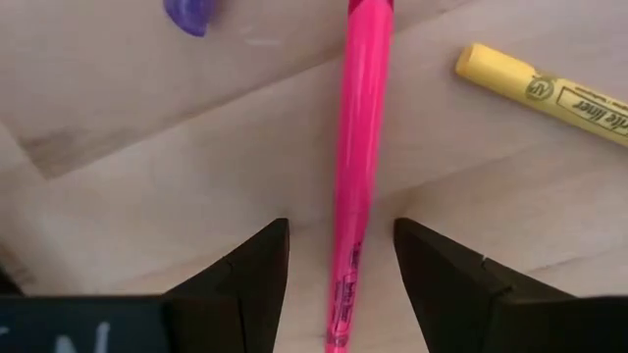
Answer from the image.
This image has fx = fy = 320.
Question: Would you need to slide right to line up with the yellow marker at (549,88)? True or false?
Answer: true

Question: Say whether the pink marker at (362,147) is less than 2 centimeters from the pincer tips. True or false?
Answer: false

